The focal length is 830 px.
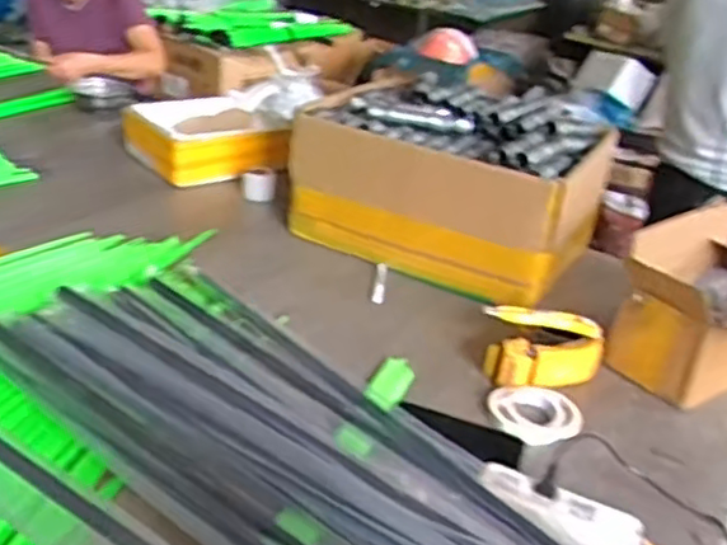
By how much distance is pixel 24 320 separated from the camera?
0.989 meters

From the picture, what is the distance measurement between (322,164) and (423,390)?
433mm

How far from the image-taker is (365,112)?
130.8 cm

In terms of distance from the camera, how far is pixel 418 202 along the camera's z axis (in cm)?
127.0

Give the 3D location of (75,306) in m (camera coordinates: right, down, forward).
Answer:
(-0.361, 0.043, 1.041)

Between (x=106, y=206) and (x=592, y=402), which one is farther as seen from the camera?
(x=106, y=206)

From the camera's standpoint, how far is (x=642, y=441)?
1.058 meters

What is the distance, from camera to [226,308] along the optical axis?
45.10 inches

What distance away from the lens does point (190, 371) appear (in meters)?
0.960

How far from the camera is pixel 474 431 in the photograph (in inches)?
40.05

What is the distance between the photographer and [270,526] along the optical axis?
0.799 metres

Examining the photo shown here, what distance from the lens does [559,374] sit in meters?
1.105

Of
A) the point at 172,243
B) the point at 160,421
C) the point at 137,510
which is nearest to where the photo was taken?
the point at 137,510

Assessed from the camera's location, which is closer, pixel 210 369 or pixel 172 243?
pixel 210 369

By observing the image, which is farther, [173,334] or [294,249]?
[294,249]

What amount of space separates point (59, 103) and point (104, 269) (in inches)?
31.71

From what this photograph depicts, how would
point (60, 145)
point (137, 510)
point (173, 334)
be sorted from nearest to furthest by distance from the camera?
point (137, 510) < point (173, 334) < point (60, 145)

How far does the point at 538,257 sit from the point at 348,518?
0.522 meters

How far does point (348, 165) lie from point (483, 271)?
271 millimetres

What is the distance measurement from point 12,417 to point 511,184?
698 mm

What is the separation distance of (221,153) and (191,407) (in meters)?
0.684

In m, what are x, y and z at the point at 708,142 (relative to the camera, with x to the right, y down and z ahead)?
(0.654, -0.246, 1.554)

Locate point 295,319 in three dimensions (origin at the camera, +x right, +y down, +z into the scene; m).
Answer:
(-0.100, 0.069, 1.224)
